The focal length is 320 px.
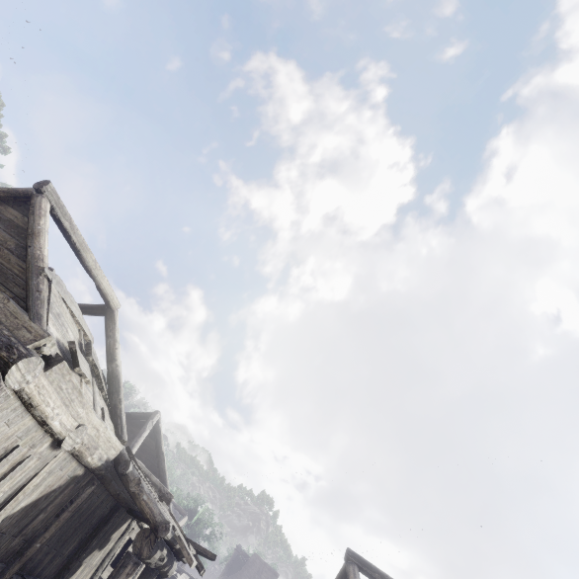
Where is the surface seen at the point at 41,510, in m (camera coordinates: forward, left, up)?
(7.24, 5.54, -4.91)

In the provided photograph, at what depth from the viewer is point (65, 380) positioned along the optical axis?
6.23 metres

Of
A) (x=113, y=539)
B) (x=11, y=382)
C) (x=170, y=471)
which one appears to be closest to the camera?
(x=11, y=382)

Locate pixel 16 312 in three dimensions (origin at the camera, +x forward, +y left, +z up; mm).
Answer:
(5991, 5163, -422)

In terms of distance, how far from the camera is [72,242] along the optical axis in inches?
382

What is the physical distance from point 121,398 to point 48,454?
3038 millimetres

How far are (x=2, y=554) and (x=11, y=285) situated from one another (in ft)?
18.5

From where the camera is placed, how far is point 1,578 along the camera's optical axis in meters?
6.94

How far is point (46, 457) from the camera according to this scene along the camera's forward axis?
668cm

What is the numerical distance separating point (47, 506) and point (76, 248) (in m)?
6.80

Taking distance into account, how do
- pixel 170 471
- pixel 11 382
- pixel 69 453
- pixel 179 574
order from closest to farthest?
pixel 11 382 → pixel 69 453 → pixel 179 574 → pixel 170 471

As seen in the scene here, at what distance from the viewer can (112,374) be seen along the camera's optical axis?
10.1 metres

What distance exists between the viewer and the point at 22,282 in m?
6.59

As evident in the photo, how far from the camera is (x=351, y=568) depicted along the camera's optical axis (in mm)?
11548

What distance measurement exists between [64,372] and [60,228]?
529cm

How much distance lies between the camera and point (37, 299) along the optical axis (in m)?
6.26

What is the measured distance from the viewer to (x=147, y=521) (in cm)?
808

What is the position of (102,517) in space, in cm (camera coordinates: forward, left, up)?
(956, 553, -668)

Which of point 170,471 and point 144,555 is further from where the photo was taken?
point 170,471

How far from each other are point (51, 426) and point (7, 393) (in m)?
1.69

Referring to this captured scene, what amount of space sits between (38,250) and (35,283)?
3.52ft

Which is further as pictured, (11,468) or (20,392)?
(11,468)
